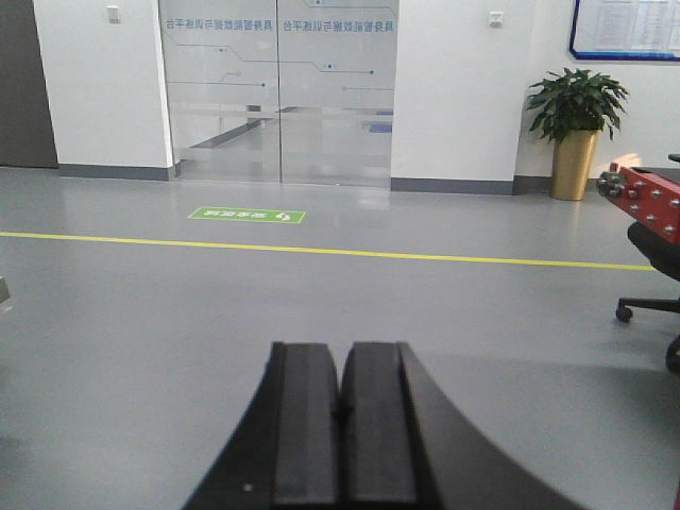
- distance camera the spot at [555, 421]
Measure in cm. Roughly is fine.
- Roughly 155 centimeters.
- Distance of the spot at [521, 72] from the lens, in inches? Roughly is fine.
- Roughly 149 inches.
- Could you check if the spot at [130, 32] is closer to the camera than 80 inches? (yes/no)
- No.
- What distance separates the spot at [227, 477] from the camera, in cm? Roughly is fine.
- Roughly 8 centimeters.
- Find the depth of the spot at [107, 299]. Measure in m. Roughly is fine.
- Roughly 2.25 meters.
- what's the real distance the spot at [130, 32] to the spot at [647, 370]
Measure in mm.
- Roughly 3950 millimeters.
